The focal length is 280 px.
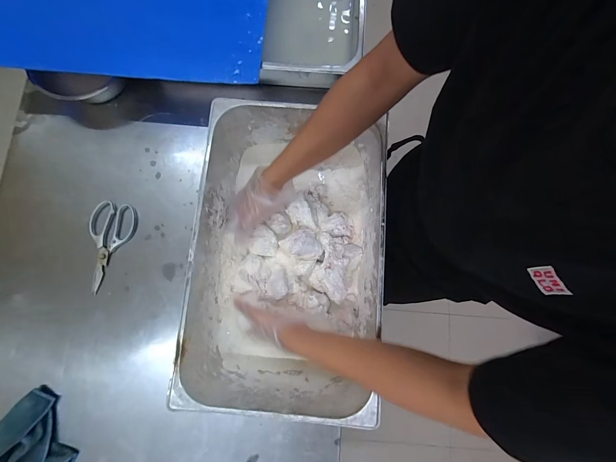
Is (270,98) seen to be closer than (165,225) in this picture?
No

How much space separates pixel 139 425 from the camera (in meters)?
0.585

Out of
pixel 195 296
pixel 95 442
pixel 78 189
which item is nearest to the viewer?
pixel 195 296

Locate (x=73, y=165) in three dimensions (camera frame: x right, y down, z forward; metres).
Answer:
(-0.539, -0.152, 0.651)

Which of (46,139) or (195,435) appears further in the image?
(46,139)

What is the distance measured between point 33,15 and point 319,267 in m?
0.804

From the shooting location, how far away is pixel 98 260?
0.607 m

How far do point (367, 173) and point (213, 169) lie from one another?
11.89 inches

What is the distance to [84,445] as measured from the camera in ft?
1.846

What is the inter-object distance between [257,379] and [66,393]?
400 millimetres

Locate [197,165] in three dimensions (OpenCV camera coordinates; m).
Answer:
(-0.254, -0.151, 0.645)

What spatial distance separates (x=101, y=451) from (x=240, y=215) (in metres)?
0.551

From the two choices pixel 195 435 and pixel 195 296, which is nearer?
pixel 195 296

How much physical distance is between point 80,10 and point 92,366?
31.12 inches

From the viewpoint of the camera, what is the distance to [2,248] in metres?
0.599

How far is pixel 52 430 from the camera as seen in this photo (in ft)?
1.824

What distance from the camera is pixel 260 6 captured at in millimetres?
629

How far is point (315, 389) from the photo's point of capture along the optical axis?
0.512 metres

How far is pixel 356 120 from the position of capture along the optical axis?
1.373 ft

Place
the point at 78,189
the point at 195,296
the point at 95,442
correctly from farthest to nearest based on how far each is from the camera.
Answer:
the point at 78,189 → the point at 95,442 → the point at 195,296

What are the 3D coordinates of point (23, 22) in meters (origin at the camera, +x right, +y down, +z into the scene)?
(-0.597, -0.438, 0.591)

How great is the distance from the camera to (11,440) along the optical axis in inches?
20.08

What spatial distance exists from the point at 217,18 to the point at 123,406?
884mm
